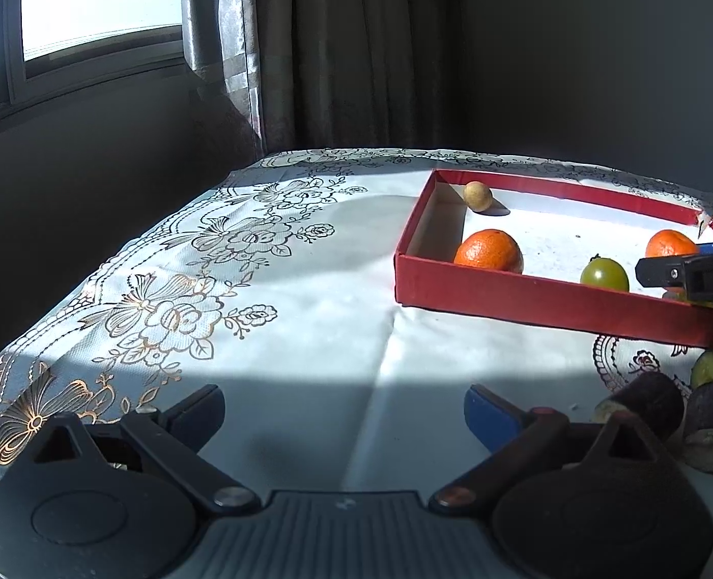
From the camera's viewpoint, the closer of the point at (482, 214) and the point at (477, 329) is the point at (477, 329).
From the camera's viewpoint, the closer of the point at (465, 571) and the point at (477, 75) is the point at (465, 571).
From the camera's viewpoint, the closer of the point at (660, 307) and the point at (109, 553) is the point at (109, 553).
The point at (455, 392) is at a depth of 173 mm.
